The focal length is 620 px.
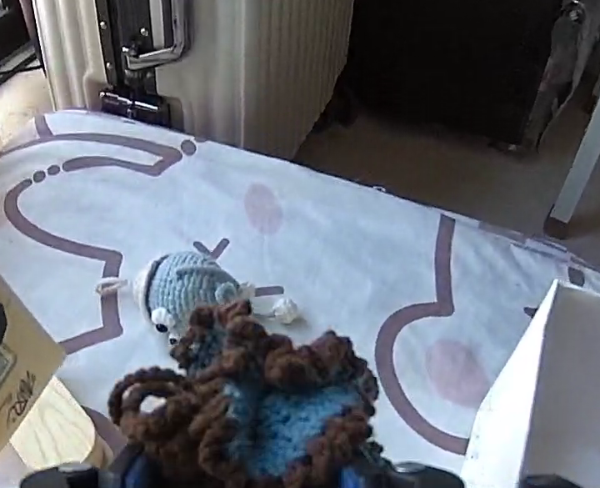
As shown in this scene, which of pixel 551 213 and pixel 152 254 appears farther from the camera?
pixel 551 213

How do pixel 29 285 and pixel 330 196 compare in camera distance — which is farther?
pixel 330 196

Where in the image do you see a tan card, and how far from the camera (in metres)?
(1, 386), 0.170 metres

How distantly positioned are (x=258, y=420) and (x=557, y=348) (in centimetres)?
22.7

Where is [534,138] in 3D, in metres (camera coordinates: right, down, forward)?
(0.327, -0.148, 0.812)

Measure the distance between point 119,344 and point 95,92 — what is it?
0.293m

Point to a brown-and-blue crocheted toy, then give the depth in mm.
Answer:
(259, 428), 119 mm

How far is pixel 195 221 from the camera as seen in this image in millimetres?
443

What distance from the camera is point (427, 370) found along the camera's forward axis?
373 mm

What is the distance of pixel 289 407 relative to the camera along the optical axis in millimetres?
123

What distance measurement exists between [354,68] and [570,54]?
0.294 meters

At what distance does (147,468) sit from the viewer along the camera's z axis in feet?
0.361

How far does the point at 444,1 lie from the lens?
0.725m

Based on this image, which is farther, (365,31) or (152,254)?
(365,31)

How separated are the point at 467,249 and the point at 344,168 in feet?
1.177

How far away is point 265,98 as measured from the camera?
1.773 ft

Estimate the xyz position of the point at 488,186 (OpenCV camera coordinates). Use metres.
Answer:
(0.246, -0.076, 0.779)

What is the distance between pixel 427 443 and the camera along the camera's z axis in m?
0.338

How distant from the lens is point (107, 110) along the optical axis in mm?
558
